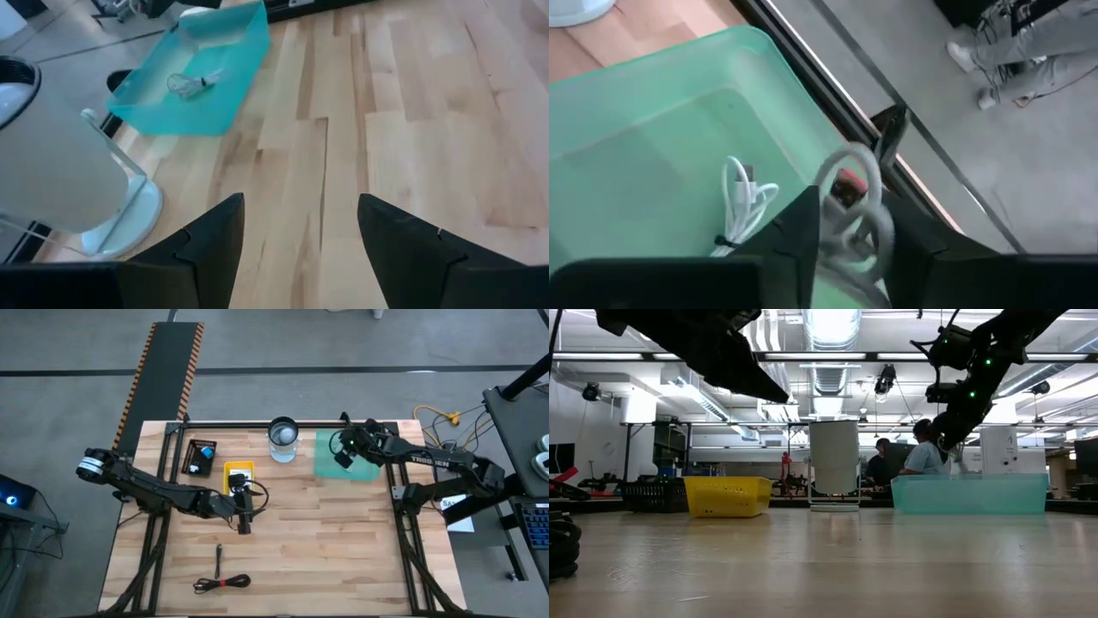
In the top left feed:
Question: If you want to line up with the bin at pixel column 217, row 101, is it a left or a right move?
Answer: Left

Question: How far away does the bin at pixel column 217, row 101 sit from the point where this was shot?
Answer: 360mm

